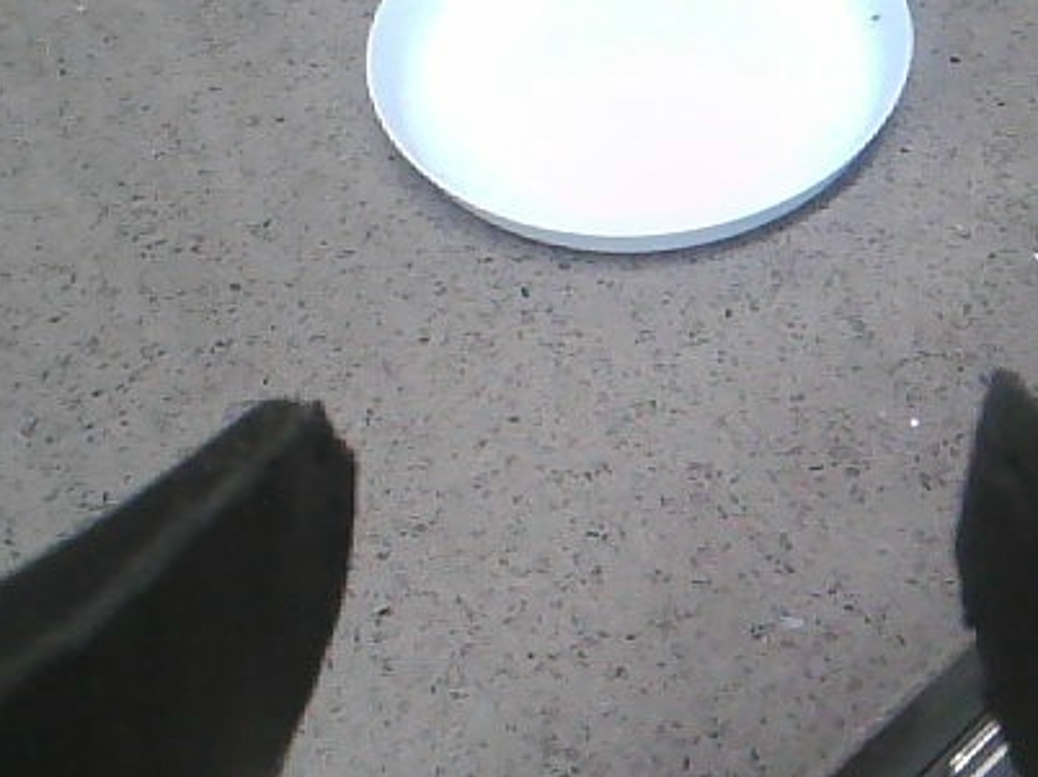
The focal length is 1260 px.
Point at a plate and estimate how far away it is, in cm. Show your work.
Location: (636, 58)
Edge pixels: (367, 60), (910, 60)
Apparent span = 910 − 367 = 543 px
Actual span ≈ 18.2 cm
Distance from the camera = focal length × actual span / apparent span = 1260 × 18.2 / 543 = 42.2 cm
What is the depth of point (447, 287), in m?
0.387
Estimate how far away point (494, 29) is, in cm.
45.6
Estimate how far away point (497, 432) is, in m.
0.352
